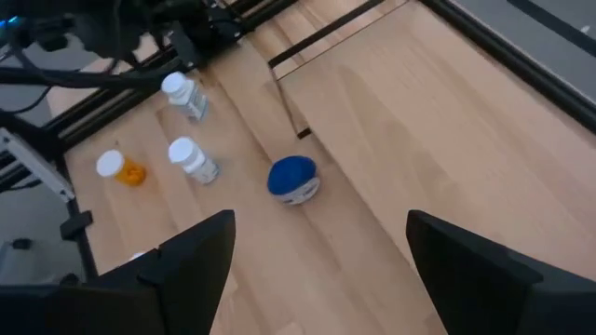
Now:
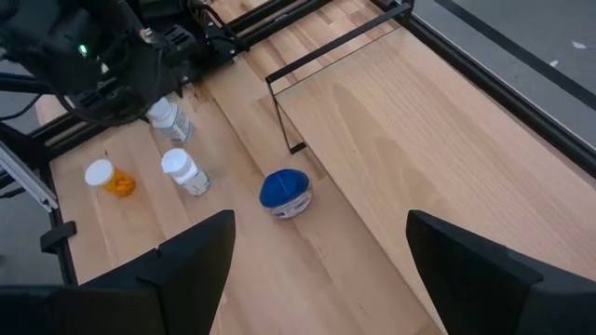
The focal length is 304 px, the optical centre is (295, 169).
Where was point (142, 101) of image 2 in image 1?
moved
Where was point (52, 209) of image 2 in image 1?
[69, 200]
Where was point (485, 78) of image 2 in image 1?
[505, 52]
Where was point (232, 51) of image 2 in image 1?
[236, 34]
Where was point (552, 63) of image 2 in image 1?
[583, 29]
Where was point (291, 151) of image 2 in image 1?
[299, 136]
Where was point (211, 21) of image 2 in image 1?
[215, 3]
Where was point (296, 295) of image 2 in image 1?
[306, 281]
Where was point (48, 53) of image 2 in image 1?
moved
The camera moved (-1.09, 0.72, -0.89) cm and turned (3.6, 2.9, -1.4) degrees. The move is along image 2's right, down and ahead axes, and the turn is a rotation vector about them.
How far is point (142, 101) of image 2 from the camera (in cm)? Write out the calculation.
In image 1: it moved, so can't triangulate
Estimated depth ≈ 32.9 cm
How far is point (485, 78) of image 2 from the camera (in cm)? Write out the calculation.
In image 1: (505, 52)
Lens distortion: small
With the camera's turn undone = (505, 52) rotated by (-3.6, -2.9, 1.4) degrees = (481, 81)
Parallax in x = 481 − 485 = -4 px, too small to triangulate
Estimated depth ≈ 48.9 cm
